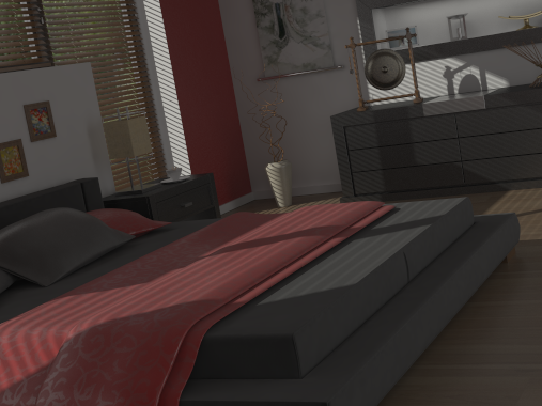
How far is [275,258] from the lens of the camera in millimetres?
3348

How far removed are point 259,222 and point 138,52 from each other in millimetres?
2637

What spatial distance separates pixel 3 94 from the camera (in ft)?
16.2

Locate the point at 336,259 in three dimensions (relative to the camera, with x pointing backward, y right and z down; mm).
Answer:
(-3386, 234, 201)

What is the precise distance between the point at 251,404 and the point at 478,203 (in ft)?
11.3

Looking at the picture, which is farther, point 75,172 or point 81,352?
point 75,172

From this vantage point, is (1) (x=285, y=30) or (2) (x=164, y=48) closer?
(2) (x=164, y=48)

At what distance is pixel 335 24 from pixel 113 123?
2.09m

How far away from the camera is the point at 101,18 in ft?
20.2

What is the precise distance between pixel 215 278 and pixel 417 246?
2.62 feet

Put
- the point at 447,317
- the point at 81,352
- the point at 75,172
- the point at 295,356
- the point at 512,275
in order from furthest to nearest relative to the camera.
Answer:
the point at 75,172 → the point at 512,275 → the point at 447,317 → the point at 81,352 → the point at 295,356

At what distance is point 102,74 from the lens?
6120 mm

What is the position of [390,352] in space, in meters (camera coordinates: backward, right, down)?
(-2.76, 0.35, 0.43)

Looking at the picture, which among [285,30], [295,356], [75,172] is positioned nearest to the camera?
[295,356]

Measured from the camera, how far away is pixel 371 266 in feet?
10.4

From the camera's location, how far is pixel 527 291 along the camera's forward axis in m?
3.66

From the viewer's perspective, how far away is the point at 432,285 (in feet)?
10.7

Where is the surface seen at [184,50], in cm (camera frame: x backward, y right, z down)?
(-666, -61, -107)

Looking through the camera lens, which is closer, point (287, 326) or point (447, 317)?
point (287, 326)

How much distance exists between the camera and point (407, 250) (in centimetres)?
341

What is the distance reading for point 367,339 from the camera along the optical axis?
2.81 meters

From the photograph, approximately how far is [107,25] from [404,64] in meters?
1.97

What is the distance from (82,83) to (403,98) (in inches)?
91.3
